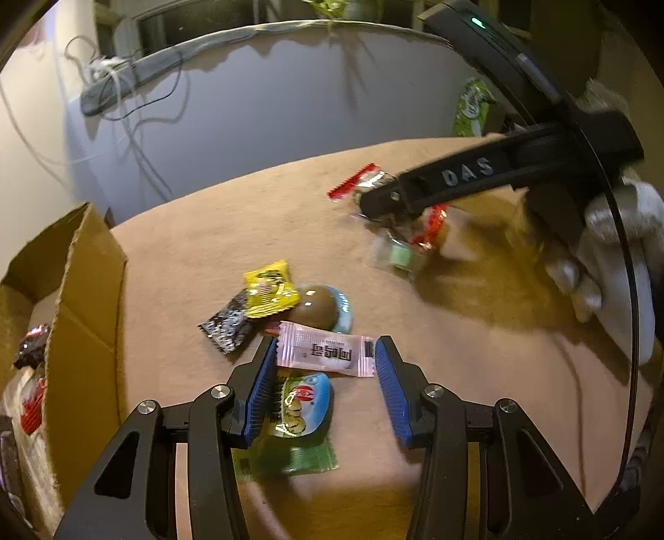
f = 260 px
Pixel (226, 316) is how far from the camera in inches? Number only.

5.2

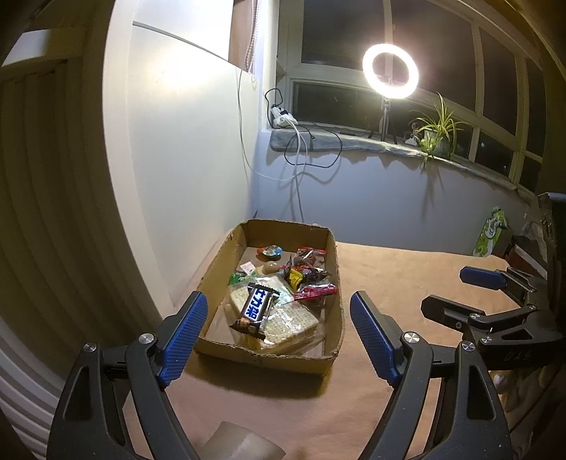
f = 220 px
Pixel (259, 124) is how far from the camera in inches? Number only.

28.3

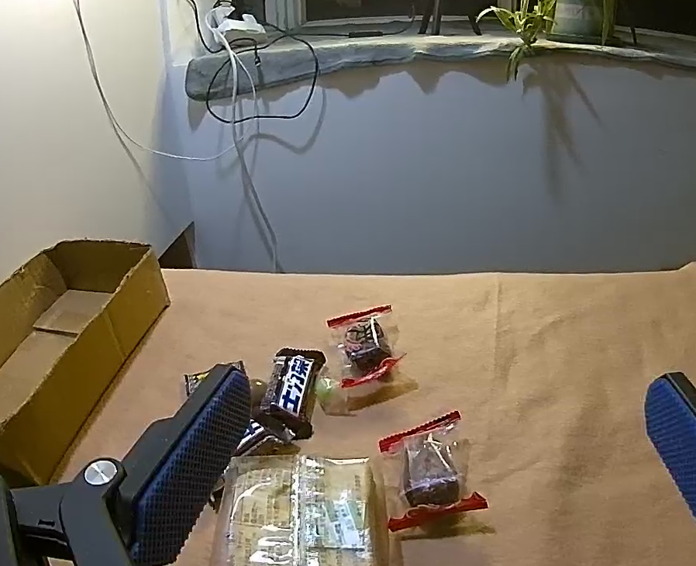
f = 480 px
Pixel (36, 286) is how far from the camera in inches? Number only.

18.2

